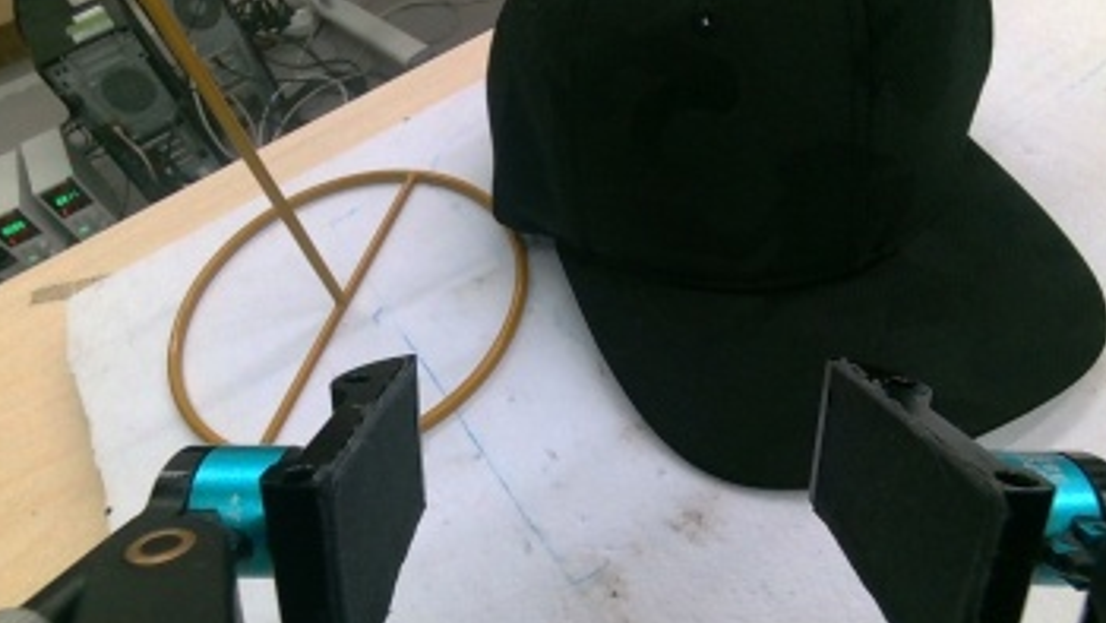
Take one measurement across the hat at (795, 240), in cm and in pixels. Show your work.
Physical size ≈ 18.4 cm
Endpoints: (557, 240), (1066, 240)
Size in the image = 1066 - 557 = 509 px
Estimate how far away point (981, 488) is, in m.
0.070
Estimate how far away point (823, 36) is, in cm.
18.7
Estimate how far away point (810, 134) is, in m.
0.204
